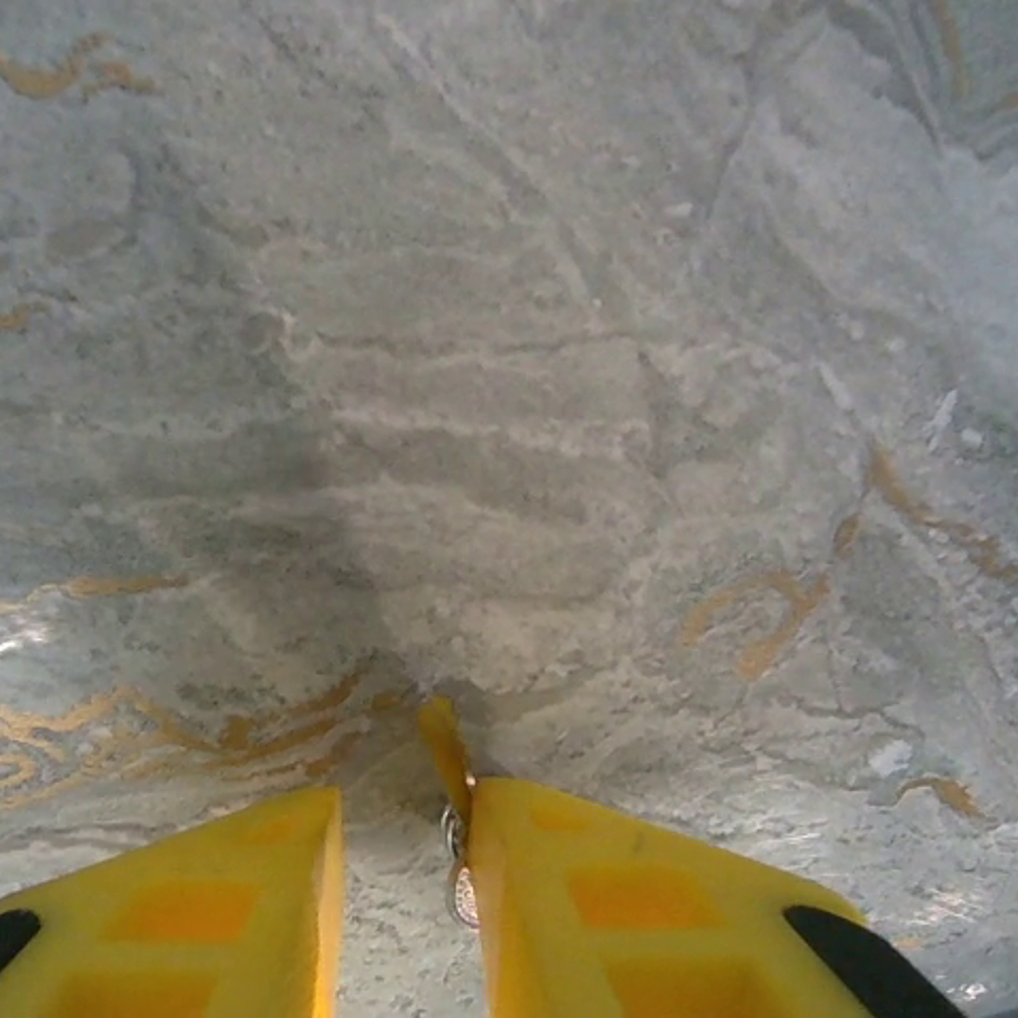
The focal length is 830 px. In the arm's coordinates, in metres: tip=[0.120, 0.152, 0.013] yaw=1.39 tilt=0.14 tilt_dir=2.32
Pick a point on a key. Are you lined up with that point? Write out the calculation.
Key: at (461, 866)
Going straight down, the gripper lands at: (409, 795)
Offset right in the picture ≈ 0.006 m
Offset up in the picture ≈ -0.011 m
Picture right, in the arm's axes = (cos(yaw), sin(yaw)) = (cos(1.39), sin(1.39)) = (0.180, 0.984)
Picture up, in the arm's axes = (-sin(yaw), cos(yaw)) = (-0.984, 0.180)
Move = offset right × picture right + offset up × picture up = 0.006 × (0.180, 0.984) + (-0.011) × (-0.984, 0.180) = (0.012, 0.004) m
New position = tip + move = (0.120, 0.152) + (0.012, 0.004) = (0.132, 0.156) m
Length of the move = √(0.012² + 0.004²) = 0.013 m
Lined up (within 0.02 m)? 0.013 < 0.02, so yes
